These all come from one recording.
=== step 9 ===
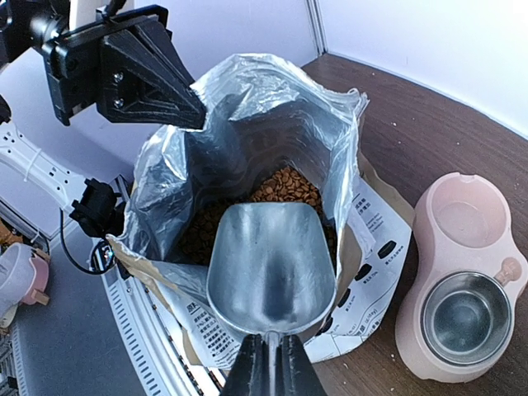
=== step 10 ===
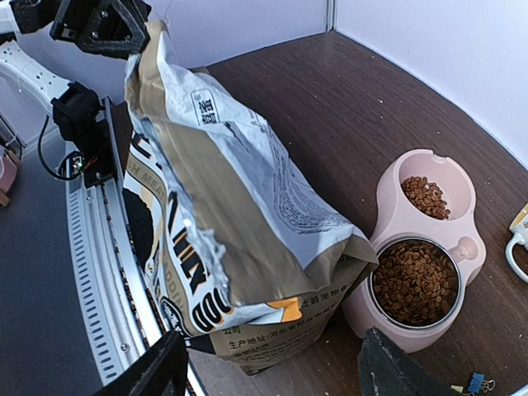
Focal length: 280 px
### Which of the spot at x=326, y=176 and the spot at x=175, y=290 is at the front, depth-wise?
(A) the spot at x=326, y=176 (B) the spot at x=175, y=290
B

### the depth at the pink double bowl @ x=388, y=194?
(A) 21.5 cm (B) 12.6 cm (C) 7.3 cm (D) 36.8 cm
D

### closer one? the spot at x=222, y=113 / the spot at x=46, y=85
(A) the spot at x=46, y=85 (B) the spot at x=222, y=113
B

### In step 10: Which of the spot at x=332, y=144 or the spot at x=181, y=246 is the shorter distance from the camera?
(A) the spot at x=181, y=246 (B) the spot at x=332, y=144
A

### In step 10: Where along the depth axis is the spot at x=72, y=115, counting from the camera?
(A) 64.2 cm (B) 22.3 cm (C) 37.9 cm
C

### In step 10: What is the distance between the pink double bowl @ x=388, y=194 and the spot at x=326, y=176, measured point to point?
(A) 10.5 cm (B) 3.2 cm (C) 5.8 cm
A

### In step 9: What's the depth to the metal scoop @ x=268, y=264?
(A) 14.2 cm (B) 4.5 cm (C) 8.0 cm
A

